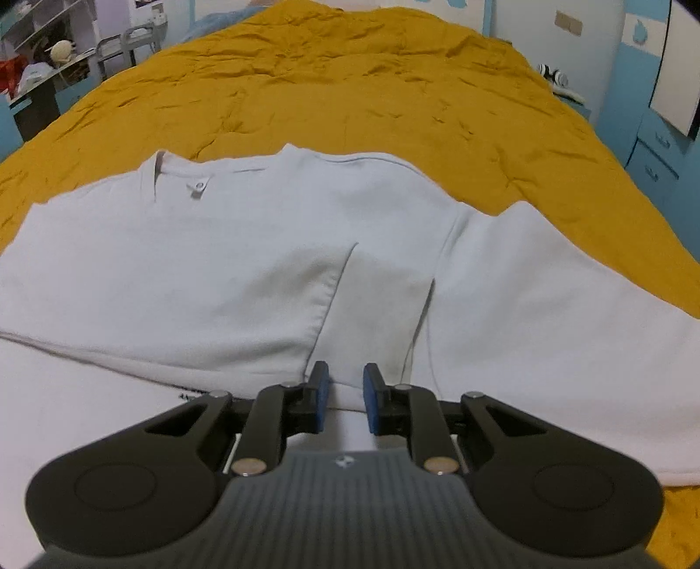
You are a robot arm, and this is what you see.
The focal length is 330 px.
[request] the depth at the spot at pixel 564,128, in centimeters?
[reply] 42.8
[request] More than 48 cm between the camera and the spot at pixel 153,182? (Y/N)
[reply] N
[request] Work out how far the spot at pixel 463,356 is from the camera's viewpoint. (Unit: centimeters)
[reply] 14.2
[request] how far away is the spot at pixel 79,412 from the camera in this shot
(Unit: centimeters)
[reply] 11.8
